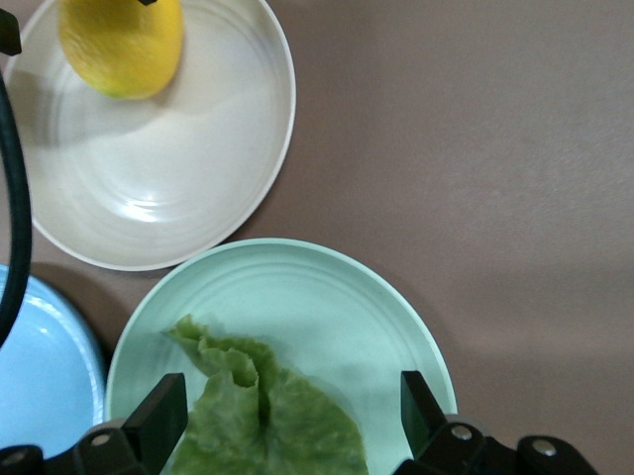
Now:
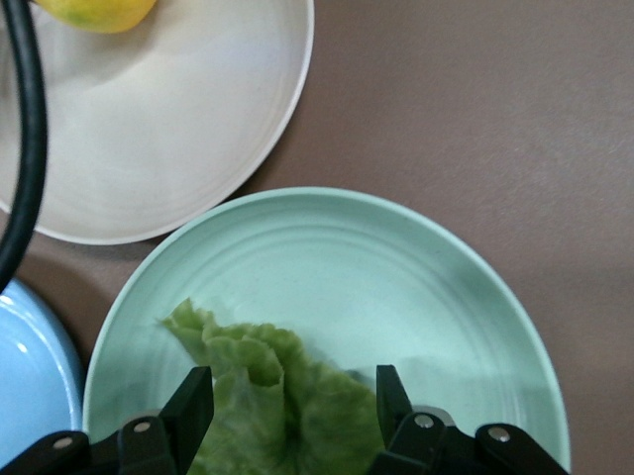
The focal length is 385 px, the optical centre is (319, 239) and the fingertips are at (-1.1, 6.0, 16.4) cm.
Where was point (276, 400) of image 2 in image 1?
[252, 397]
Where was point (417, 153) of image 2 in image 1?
[373, 208]
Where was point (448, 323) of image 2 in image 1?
[384, 341]
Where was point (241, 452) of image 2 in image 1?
[225, 433]
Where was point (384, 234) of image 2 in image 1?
[343, 274]
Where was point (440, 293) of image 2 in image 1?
[381, 321]
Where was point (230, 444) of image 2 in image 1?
[217, 427]
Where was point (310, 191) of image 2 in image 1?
[286, 242]
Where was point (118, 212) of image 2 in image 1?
[135, 240]
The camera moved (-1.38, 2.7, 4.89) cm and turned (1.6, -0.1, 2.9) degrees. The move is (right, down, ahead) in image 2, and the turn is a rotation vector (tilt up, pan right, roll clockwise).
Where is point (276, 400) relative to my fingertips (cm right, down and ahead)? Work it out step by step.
Match in image 1: (252, 397)
Lens distortion: small
Corrected for the turn = (252, 397) rotated by (-1.6, 0.1, -2.9) degrees = (260, 413)
Shift in x = 260 - 276 = -16 px
Pixels from centre = 260 - 319 = -59 px
Depth = (focal length * move right - pixels from centre * move ahead) / shift = (385 * (-1.38) - (-59) * 4.89) / (-16) = (-531.3 - (-288.51)) / (-16) = -242.79 / (-16) = 15.2 cm
Right of the camera = (x - centre x) * depth / focal length = (276 - 319) * 15.2 / 385 = -1.7 cm
Down from the camera = (y - centre y) * depth / focal length = (400 - 239) * 15.2 / 385 = 6.4 cm
From the fingertips = (right, down, depth) - fingertips = (-1.7, 6.4, 15.2) - (-1.1, 6.0, 16.4) = (-0.6, 0.4, -1.2) cm
Between the fingers? yes
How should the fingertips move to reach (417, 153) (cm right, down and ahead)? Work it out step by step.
Match in image 1: (373, 208)
Lens distortion: small
Corrected for the turn = (373, 208) rotated by (-1.6, 0.1, -2.9) degrees = (372, 216)
Shift in y = 216 - 153 = 63 px
Pixels from centre = 216 - 239 = -23 px
Depth = (focal length * move down - pixels from centre * move ahead) / shift = (385 * 2.7 - (-23) * 4.89) / 63 = (1039.5 - (-112.47)) / 63 = 1151.97 / 63 = 18.3 cm
Right of the camera = (x - centre x) * depth / focal length = (417 - 319) * 18.3 / 385 = 4.7 cm
Down from the camera = (y - centre y) * depth / focal length = (153 - 239) * 18.3 / 385 = -4.1 cm
From the fingertips = (right, down, depth) - fingertips = (4.7, -4.1, 18.3) - (-1.1, 6.0, 16.4) = (5.8, -10.1, 1.9) cm
Between the fingers? no
